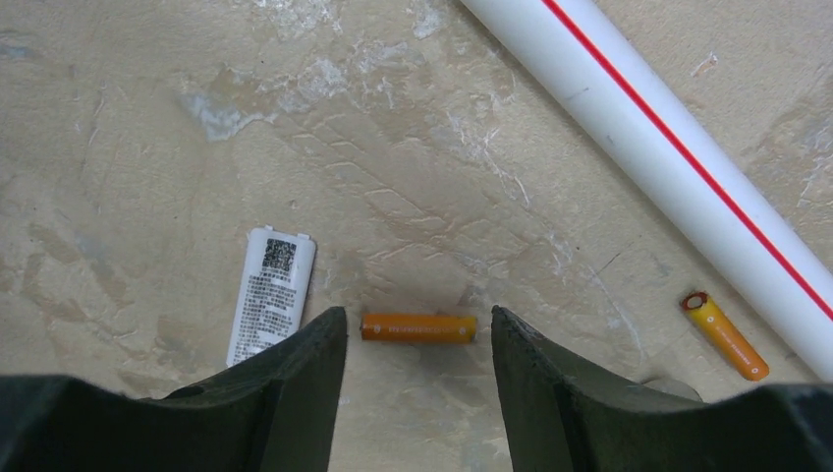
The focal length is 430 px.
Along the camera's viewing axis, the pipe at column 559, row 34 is 4.6 in out.
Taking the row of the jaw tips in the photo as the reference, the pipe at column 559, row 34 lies above it.
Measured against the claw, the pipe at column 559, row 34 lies right.
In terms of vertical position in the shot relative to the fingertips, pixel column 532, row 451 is further down.
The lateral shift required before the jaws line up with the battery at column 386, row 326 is 0.5 in left.
